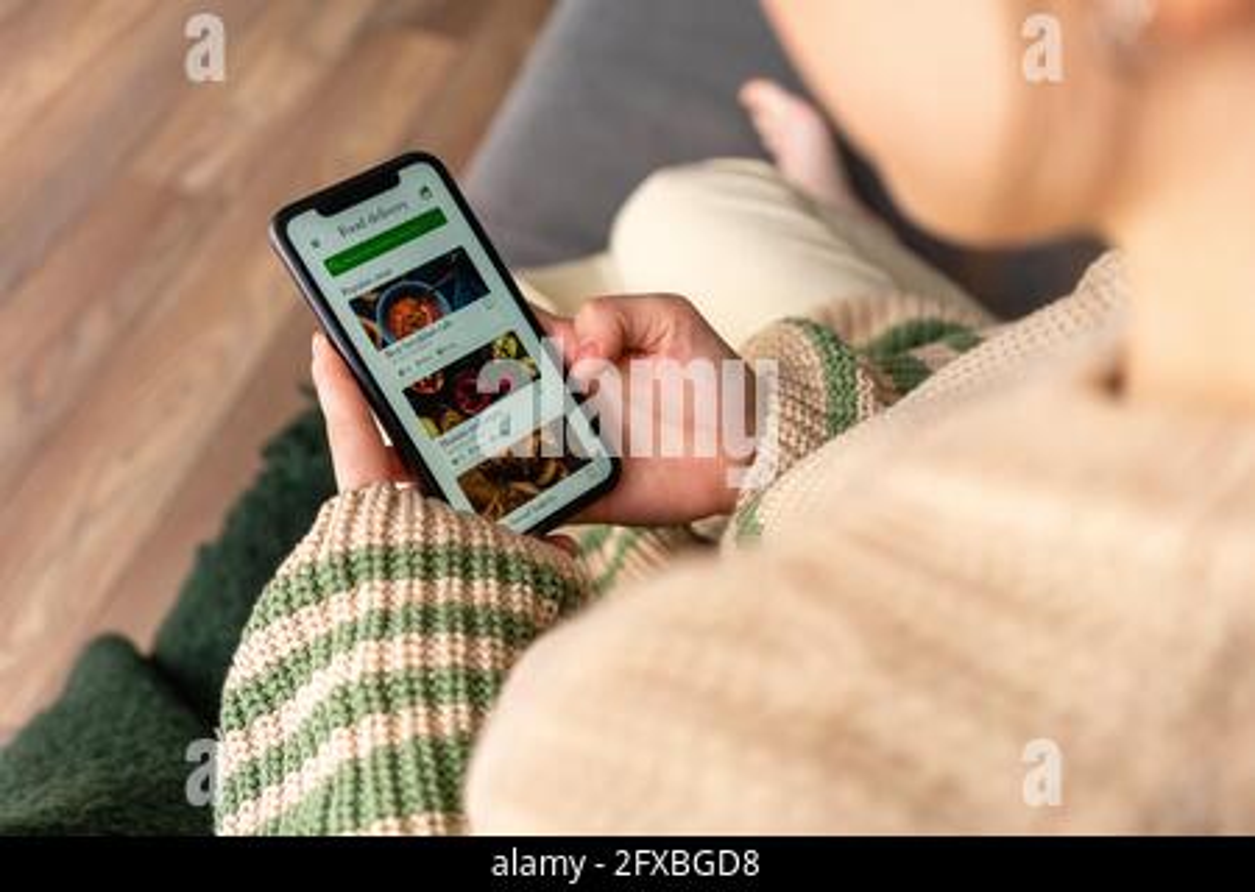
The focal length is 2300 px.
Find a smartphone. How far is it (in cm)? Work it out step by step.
Location: (444, 344)
Edge pixels: (336, 185), (564, 519)
Size in pixels = √((564 - 336)² + (519 - 185)²) = 404 px
Physical size ≈ 13.4 cm
Distance from the camera = focal length · physical size / size in pixels = 2300 · 13.4 / 404 = 76.3 cm
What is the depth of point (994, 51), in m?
0.49
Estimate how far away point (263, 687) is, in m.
0.66
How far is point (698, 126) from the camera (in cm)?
101.1
